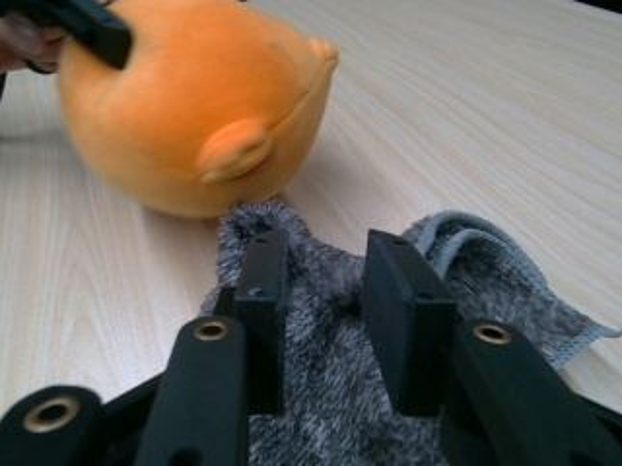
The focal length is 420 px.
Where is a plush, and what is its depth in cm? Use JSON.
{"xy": [195, 107], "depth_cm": 17.9}
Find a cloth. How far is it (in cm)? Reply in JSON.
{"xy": [496, 282], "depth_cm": 17.5}
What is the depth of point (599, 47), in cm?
36.9
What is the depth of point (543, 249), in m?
0.220
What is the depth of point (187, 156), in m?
0.186
